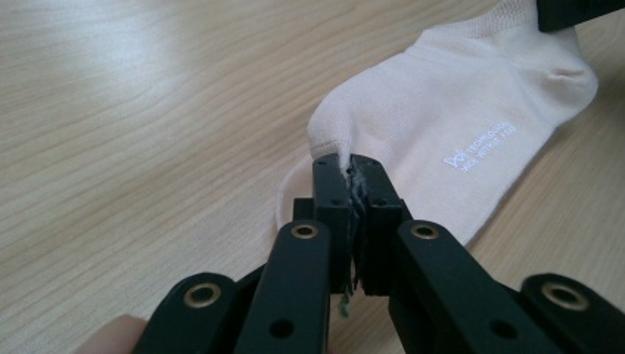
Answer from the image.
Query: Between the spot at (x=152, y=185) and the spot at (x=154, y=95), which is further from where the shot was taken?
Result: spot at (x=154, y=95)
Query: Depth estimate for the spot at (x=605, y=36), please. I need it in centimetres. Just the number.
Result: 27.2
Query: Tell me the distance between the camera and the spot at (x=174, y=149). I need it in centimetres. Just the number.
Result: 14.5
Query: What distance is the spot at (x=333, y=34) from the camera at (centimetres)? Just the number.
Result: 21.3
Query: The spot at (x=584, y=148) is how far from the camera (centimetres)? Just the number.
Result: 18.7
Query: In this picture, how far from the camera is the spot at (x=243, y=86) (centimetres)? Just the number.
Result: 17.4
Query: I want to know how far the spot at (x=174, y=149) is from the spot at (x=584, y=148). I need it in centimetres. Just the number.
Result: 22.7
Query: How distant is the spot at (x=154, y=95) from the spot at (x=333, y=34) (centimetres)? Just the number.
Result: 12.0
